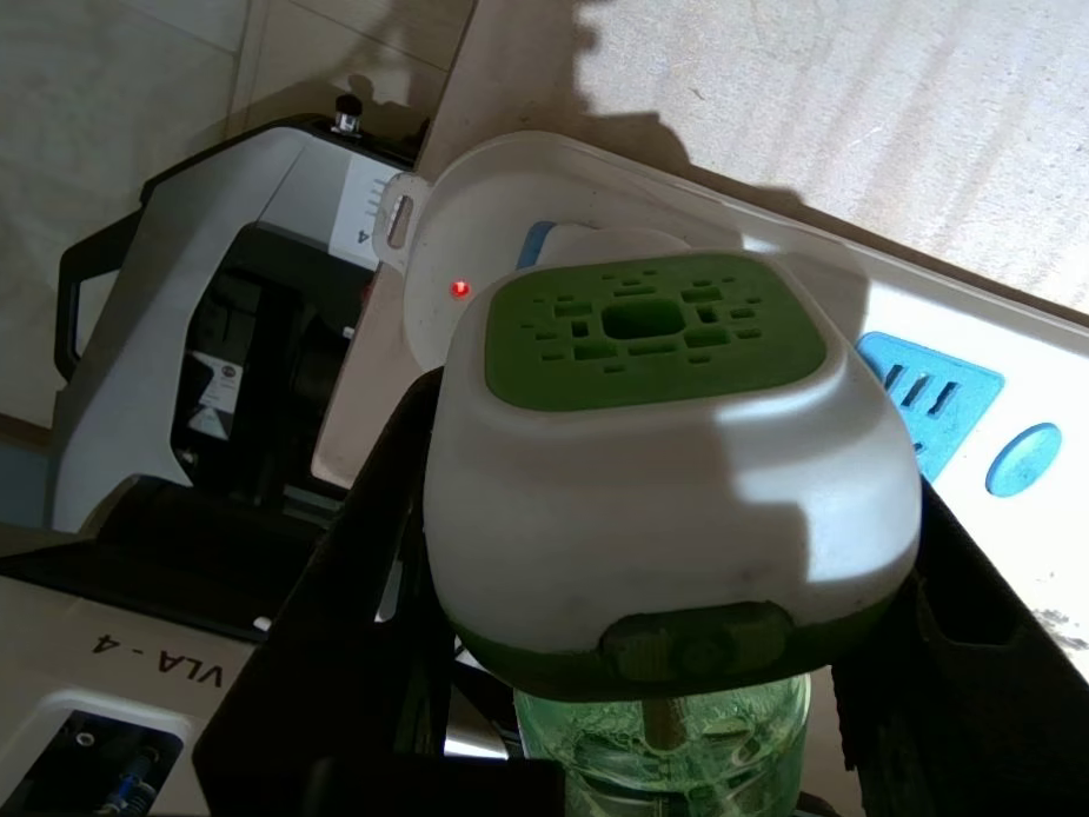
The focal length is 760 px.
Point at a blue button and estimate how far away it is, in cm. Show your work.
Position in the image: (1028, 455)
Opposite edges: (991, 493), (1057, 427)
Size in pixels = sqrt((1057 - 991)^2 + (493 - 427)^2) = 93 px
Physical size ≈ 2.3 cm
Depth = focal length * physical size / size in pixels = 760 * 2.3 / 93 = 18.8 cm
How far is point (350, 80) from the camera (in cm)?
97.8
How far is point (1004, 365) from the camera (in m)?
0.18
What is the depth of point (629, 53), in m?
0.17
